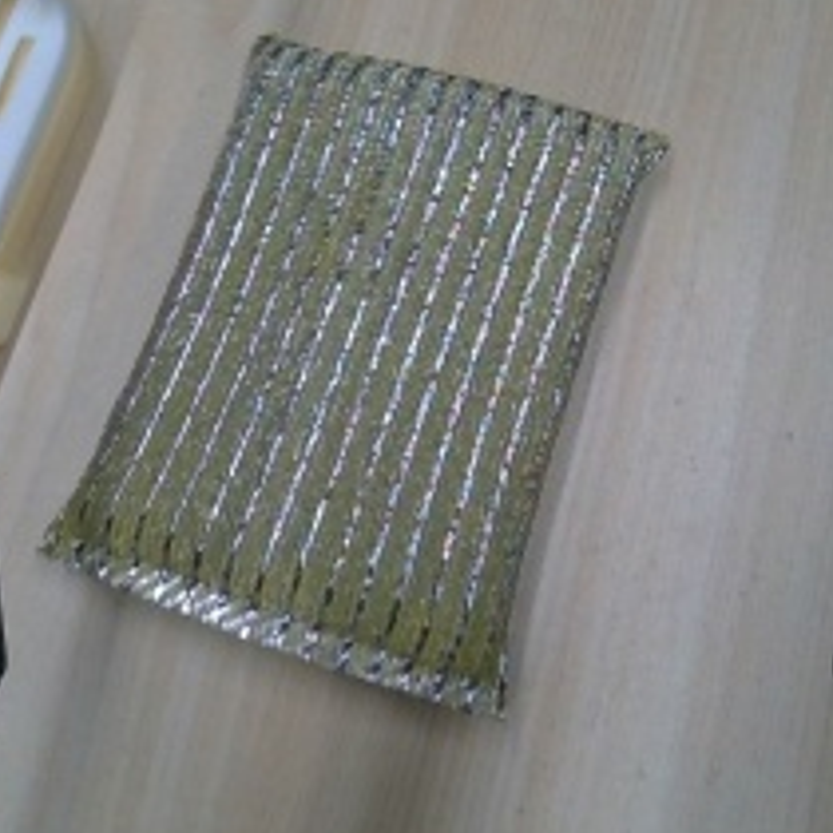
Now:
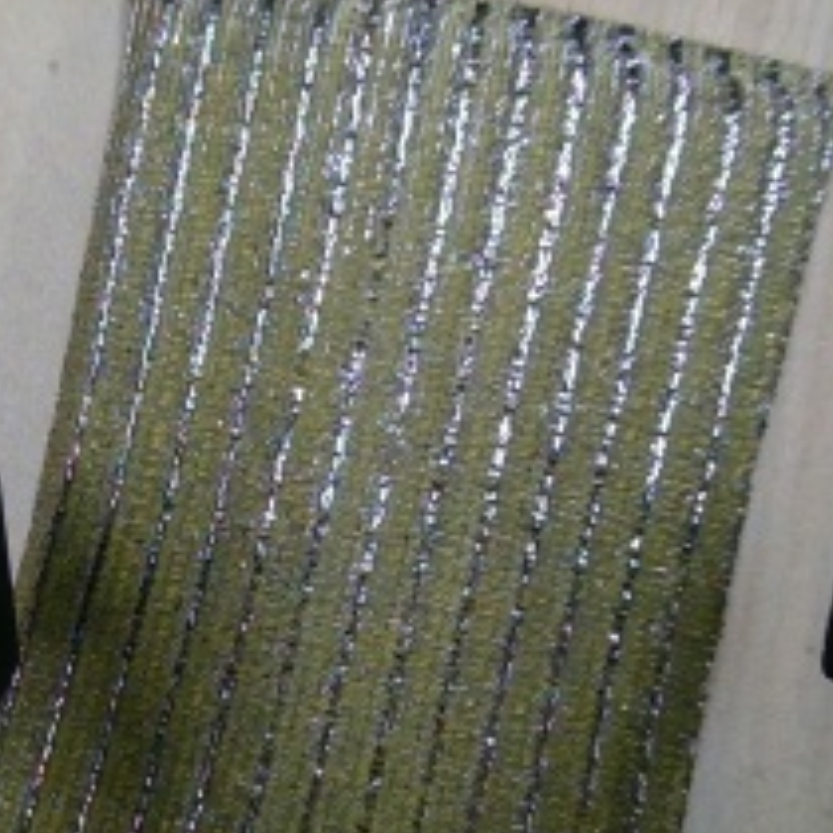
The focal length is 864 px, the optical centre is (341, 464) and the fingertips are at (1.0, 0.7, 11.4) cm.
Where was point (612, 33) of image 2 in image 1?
[522, 100]
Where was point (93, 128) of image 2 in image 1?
[217, 128]
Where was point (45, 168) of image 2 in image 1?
[186, 149]
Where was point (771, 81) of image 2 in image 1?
[613, 134]
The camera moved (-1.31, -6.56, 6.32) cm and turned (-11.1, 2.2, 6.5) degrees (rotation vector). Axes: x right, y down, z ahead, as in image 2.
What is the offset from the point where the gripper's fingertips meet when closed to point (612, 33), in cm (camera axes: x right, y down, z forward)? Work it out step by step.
Same point in image 1: (522, 100)
Lens distortion: small
Corrected for the turn = (522, 100) rotated by (11.1, -2.2, -6.5) degrees = (449, -133)
Shift in y = -133 - 33 = -166 px
Pixels from centre = -133 - 464 = -597 px
Depth = (focal length * move down - pixels from centre * move ahead) / shift = (864 * (-6.56) - (-597) * 6.32) / (-166) = (-5667.84 - (-3773.04)) / (-166) = -1894.8 / (-166) = 11.4 cm
Right of the camera = (x - centre x) * depth / focal length = (612 - 341) * 11.4 / 864 = 3.6 cm
Down from the camera = (y - centre y) * depth / focal length = (33 - 464) * 11.4 / 864 = -5.7 cm
From the fingertips = (right, down, depth) - fingertips = (3.6, -5.7, 11.4) - (1.0, 0.7, 11.4) = (2.6, -6.4, 0.0) cm
Between the fingers? no
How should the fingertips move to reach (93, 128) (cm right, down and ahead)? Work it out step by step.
Same point in image 1: (217, 128)
Lens distortion: small
Corrected for the turn = (217, 128) rotated by (11.1, -2.2, -6.5) degrees = (117, -66)
Shift in y = -66 - 128 = -194 px
Pixels from centre = -66 - 464 = -530 px
Depth = (focal length * move down - pixels from centre * move ahead) / shift = (864 * (-6.56) - (-530) * 6.32) / (-194) = (-5667.84 - (-3349.6)) / (-194) = -2318.24 / (-194) = 11.9 cm
Right of the camera = (x - centre x) * depth / focal length = (93 - 341) * 11.9 / 864 = -3.4 cm
Down from the camera = (y - centre y) * depth / focal length = (128 - 464) * 11.9 / 864 = -4.6 cm
From the fingertips = (right, down, depth) - fingertips = (-3.4, -4.6, 11.9) - (1.0, 0.7, 11.4) = (-4.4, -5.3, 0.5) cm
Between the fingers? no
